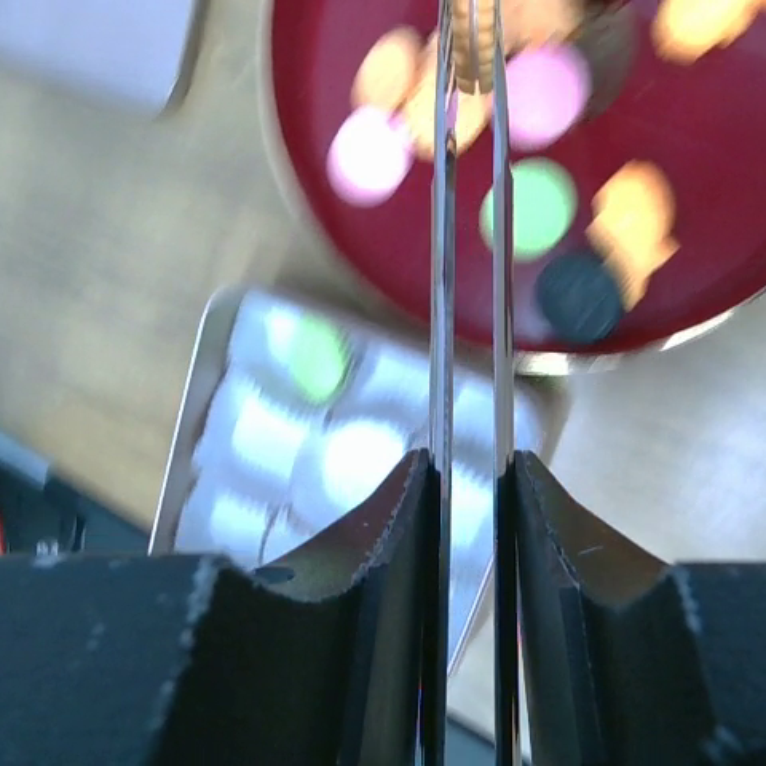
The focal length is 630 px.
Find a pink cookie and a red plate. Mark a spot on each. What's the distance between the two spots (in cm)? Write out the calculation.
Pink cookie: pixel (549, 78), depth ≈ 29.9 cm
Red plate: pixel (765, 131), depth ≈ 28.7 cm
Gap in the image plane ≈ 10.3 cm
Depth gap = 29.9 - 28.7 = 1.2 cm
Distance = √(gap in the image plane² + depth gap²) = √(10.3² + 1.2²) = 10.4 cm
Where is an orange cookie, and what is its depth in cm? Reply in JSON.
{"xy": [386, 75], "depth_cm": 31.3}
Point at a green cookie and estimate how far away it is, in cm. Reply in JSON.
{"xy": [546, 192], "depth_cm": 30.8}
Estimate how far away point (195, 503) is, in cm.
37.0
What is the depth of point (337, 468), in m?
0.360
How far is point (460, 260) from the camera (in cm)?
33.0
